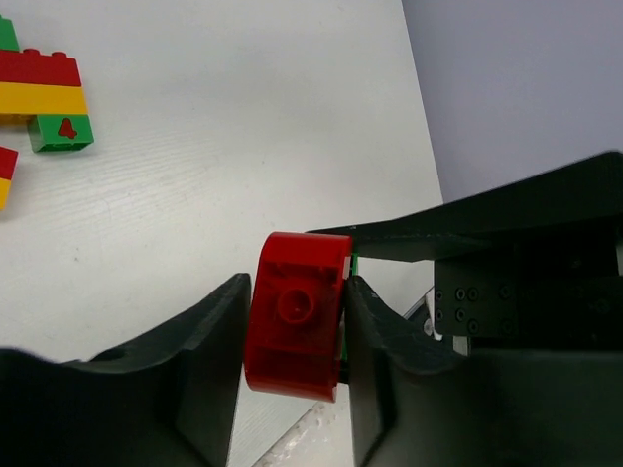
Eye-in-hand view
What's the depth to the point at (279,293)? Use centimetres.
Answer: 13.6
how far the point at (196,128) from the point at (370,335)
Use centimetres.
Answer: 32.4
From where the camera sits, does the point at (555,412) lie nearer than the point at (247,333)? Return a boolean.
Answer: true
If I'm looking through this camera, how far away is the point at (370,335)? Use centimetres.
Answer: 8.7
Tell me which of the point at (196,128) and the point at (339,176) sits nearer to the lens.
Answer: point at (196,128)
please estimate depth for the point at (459,160)
Use centimetres.
Answer: 71.5
How far apart are the point at (279,293) and the point at (459,160) in real space, point to point? Use centimetres.
Answer: 66.3
Using depth, how far is the point at (555,412) from the point at (247,333)? Use centimetres.
Answer: 11.1
